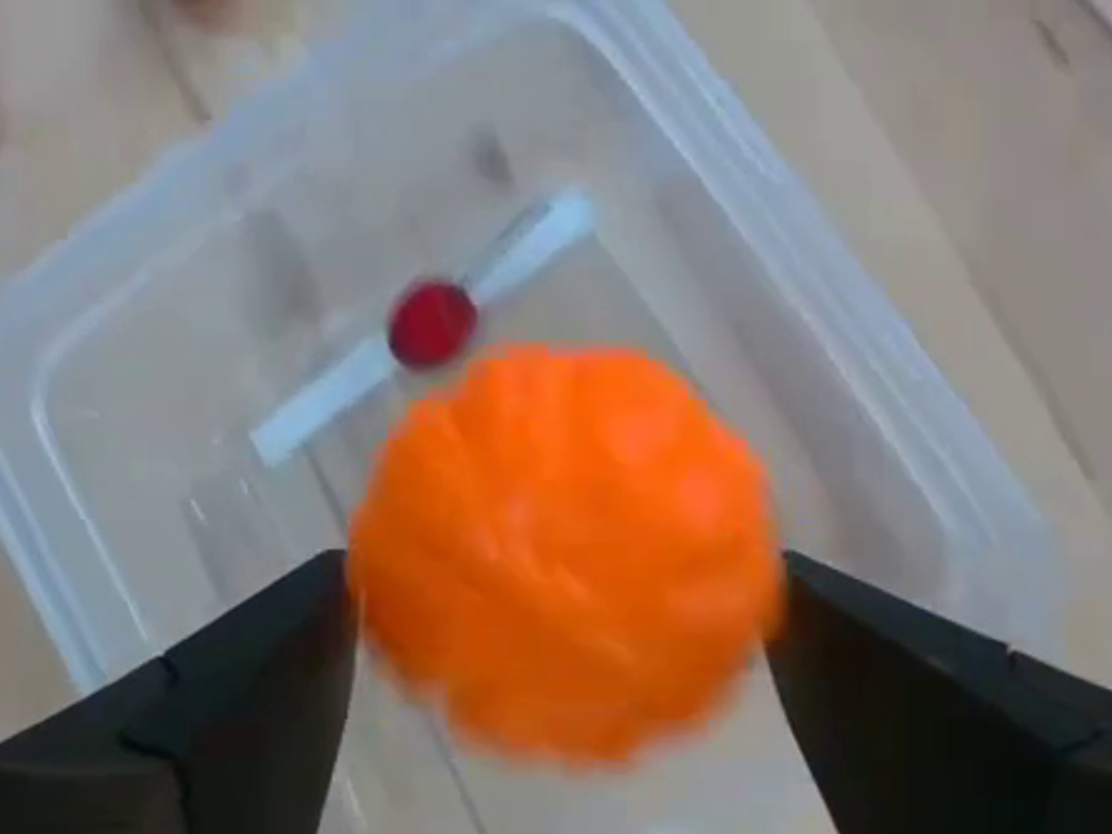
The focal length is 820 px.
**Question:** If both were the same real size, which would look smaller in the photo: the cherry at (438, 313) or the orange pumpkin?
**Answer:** the cherry

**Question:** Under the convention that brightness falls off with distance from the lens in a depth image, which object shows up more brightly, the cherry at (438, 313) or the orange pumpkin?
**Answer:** the orange pumpkin

